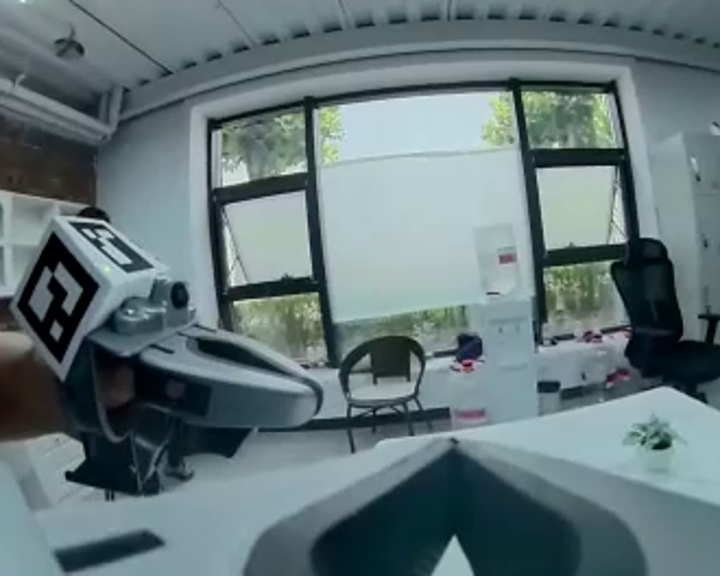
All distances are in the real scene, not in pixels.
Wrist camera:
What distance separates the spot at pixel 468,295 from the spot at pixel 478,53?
1.88m

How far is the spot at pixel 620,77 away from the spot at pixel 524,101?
0.91m

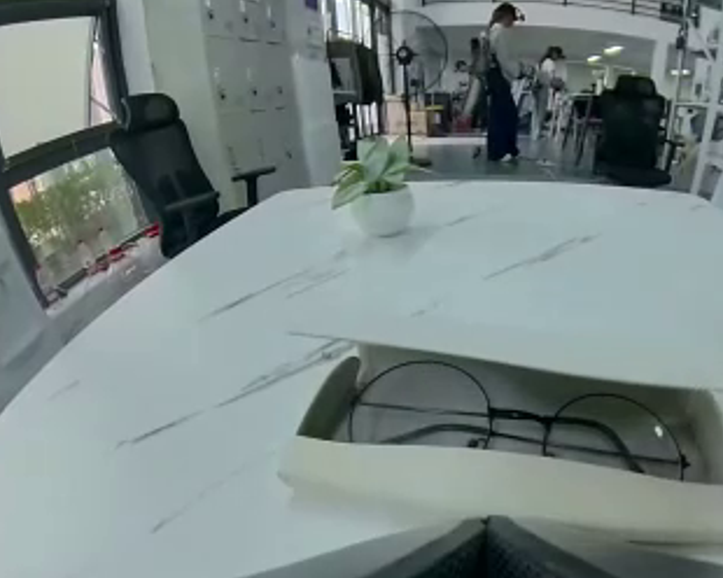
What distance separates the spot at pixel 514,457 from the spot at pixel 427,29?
5.25m

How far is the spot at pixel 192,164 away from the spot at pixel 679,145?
3.11m

